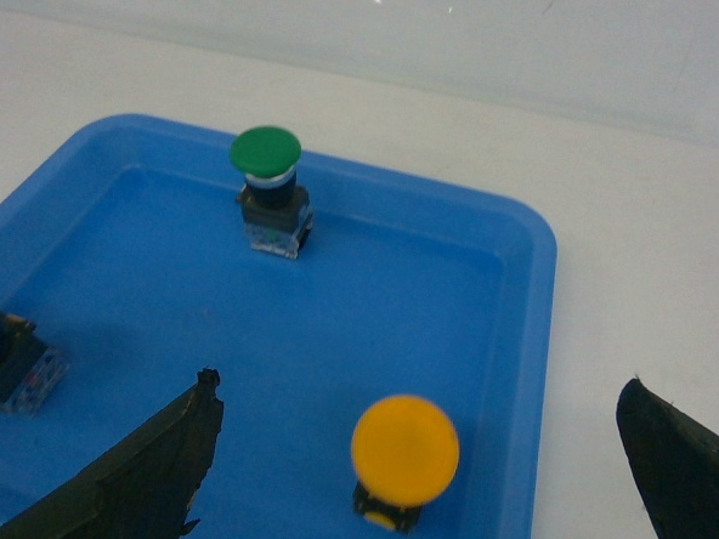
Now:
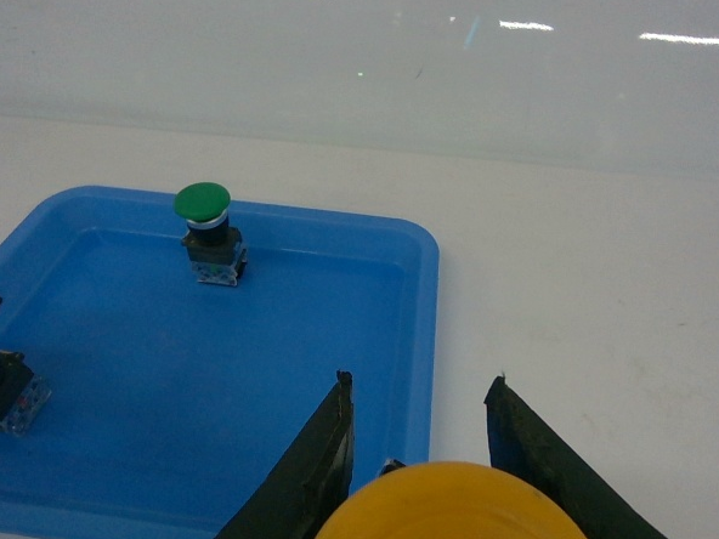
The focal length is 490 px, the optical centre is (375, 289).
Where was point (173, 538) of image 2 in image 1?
out of view
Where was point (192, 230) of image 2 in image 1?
[250, 187]
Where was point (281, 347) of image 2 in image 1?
[343, 345]
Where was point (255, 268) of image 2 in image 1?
[321, 239]
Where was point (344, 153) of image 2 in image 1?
[437, 102]
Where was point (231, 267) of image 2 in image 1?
[292, 236]
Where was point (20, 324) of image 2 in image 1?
[44, 275]
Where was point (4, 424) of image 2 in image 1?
[7, 406]
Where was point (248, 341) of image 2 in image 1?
[304, 332]
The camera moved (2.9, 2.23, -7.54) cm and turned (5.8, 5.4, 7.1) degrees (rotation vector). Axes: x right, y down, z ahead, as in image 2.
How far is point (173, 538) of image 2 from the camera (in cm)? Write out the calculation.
Match in image 1: out of view, so can't triangulate
Estimated depth ≈ 23.7 cm
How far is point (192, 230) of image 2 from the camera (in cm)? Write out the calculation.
Match in image 1: (250, 187)
Lens distortion: small
Without the rotation = (250, 187) rotated by (-5.8, -5.4, -7.1) degrees = (193, 255)
Parallax in y = 255 - 230 = 25 px
Pixels from centre = 255 - 289 = -34 px
Depth = (focal length * move down - pixels from centre * move ahead) / parallax = (490 * 2.23 - (-34) * (-7.54)) / 25 = (1092.7 - 256.36) / 25 = 836.34 / 25 = 33.5 cm
